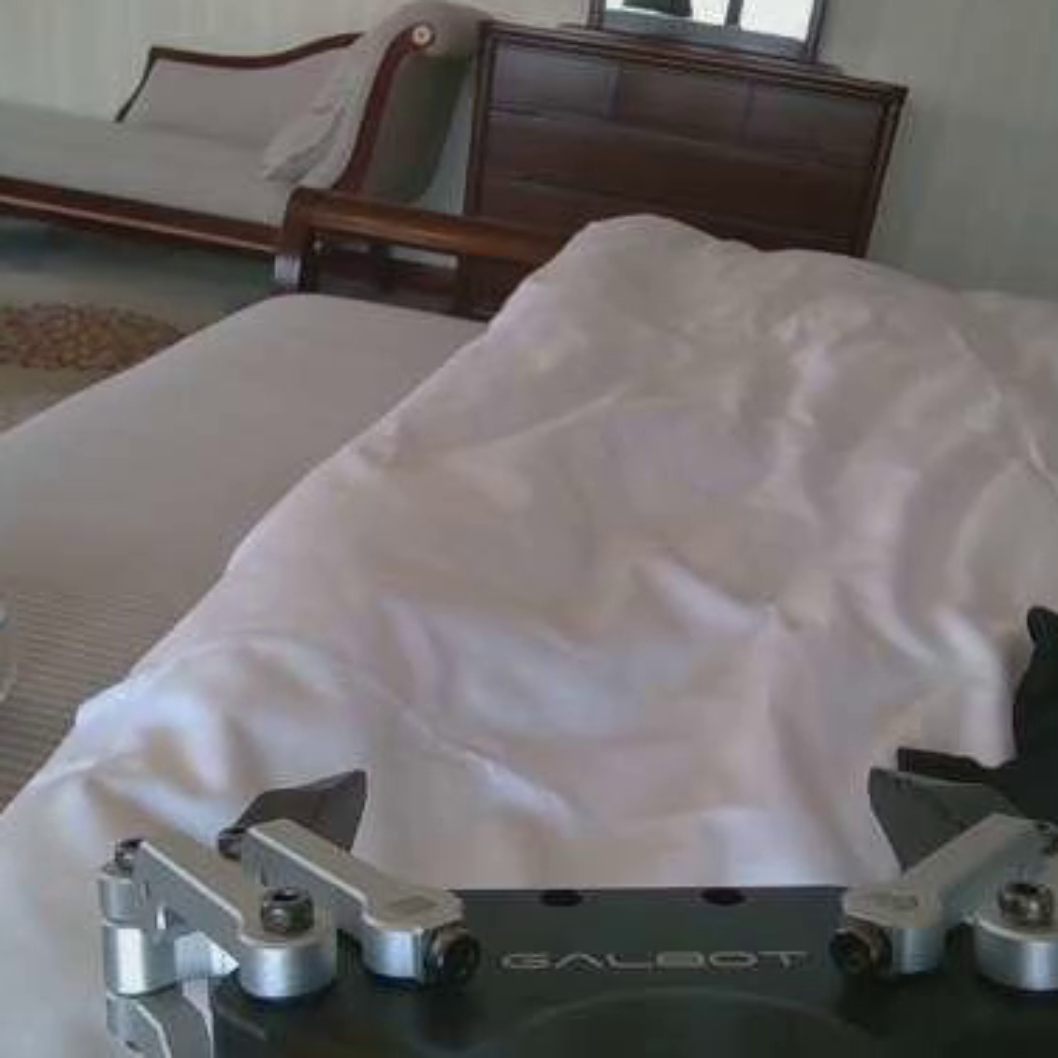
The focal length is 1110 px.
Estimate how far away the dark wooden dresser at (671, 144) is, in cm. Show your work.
Physical span: about 112.2 cm
Opposite edges: (474, 116), (882, 175)
Apparent span = sqrt((882 - 474)^2 + (175 - 116)^2) = 412 px
Distance = focal length * physical span / apparent span = 1110 * 112.2 / 412 = 302.3 cm
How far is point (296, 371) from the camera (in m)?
1.381
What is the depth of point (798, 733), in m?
0.481
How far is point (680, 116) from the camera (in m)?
2.972
